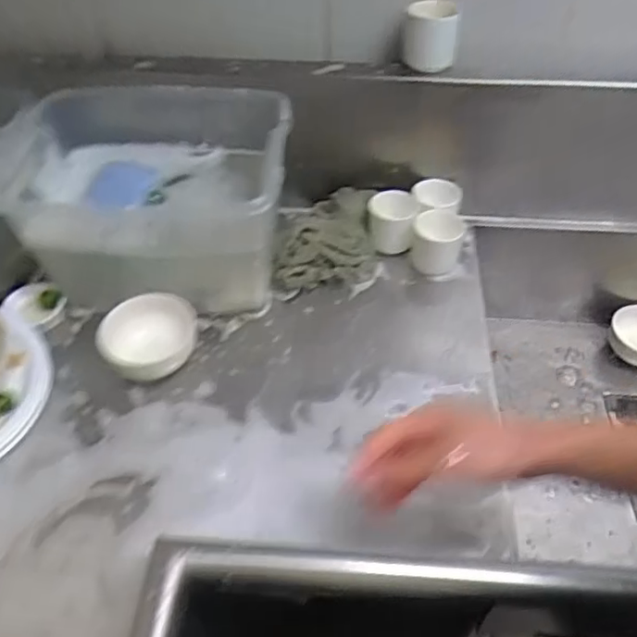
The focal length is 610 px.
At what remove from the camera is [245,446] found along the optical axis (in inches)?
26.18

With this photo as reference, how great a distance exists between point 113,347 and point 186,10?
39.9 centimetres

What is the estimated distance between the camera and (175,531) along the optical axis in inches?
23.88

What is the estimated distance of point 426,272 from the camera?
83.0cm

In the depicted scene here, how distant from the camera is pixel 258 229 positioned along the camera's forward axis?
0.72 metres

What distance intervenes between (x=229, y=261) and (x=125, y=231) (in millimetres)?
125

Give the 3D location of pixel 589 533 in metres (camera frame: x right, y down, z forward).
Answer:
(0.358, 0.284, 0.804)

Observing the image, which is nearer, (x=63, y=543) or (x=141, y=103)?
(x=63, y=543)

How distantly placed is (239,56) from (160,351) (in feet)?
1.30

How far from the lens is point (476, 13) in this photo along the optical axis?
0.79 meters

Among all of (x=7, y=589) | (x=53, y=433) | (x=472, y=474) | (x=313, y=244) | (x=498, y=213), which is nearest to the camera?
(x=472, y=474)

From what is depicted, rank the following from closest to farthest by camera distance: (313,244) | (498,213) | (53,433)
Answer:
(53,433) → (313,244) → (498,213)

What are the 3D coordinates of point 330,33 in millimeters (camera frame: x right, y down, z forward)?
(15, -344, 736)

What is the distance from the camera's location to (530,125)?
846 millimetres

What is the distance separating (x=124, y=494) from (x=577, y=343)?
0.77 m

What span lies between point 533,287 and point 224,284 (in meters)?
0.54

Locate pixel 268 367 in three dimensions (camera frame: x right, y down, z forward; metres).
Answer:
(-0.062, 0.060, 0.747)

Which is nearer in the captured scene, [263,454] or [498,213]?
[263,454]

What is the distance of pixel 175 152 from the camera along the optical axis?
82.7cm

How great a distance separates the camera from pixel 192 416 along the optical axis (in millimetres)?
694

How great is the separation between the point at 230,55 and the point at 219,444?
50.7 centimetres

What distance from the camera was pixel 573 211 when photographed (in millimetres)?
932
